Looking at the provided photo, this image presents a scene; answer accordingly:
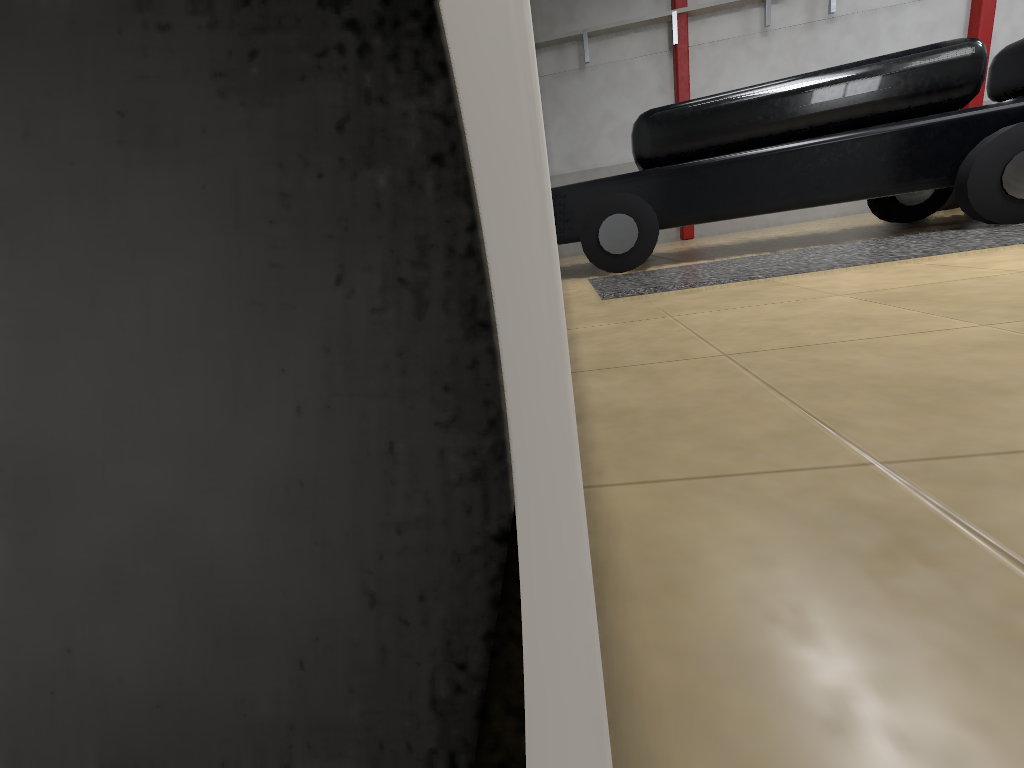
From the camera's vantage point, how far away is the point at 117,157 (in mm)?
112

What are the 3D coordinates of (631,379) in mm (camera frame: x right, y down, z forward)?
(291, -11, 1117)

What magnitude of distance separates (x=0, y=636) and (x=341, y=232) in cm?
18.6

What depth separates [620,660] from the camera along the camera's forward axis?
39.9 cm

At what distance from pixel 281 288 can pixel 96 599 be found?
0.110 metres

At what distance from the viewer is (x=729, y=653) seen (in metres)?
0.390

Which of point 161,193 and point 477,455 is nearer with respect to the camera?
point 161,193

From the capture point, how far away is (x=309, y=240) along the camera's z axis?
7.63 inches

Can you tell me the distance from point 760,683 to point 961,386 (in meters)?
0.786

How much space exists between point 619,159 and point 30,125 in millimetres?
7853

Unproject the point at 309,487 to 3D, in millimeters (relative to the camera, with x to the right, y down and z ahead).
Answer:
(-77, 39, 174)

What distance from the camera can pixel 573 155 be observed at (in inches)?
276.34

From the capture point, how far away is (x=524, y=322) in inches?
1.31

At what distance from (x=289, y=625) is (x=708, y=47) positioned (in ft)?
27.582

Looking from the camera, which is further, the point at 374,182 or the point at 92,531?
the point at 374,182

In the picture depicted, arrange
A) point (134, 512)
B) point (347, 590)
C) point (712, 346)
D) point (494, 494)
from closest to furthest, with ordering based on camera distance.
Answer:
point (134, 512)
point (347, 590)
point (494, 494)
point (712, 346)

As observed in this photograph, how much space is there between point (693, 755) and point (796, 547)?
0.266 m

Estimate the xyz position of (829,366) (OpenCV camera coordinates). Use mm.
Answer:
(694, -38, 1003)

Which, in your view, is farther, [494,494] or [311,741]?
[494,494]

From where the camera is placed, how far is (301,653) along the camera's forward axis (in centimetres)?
15.9

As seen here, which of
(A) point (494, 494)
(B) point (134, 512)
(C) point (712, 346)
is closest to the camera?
(B) point (134, 512)

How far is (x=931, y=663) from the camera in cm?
35.7

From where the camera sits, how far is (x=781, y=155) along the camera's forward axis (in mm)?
3223
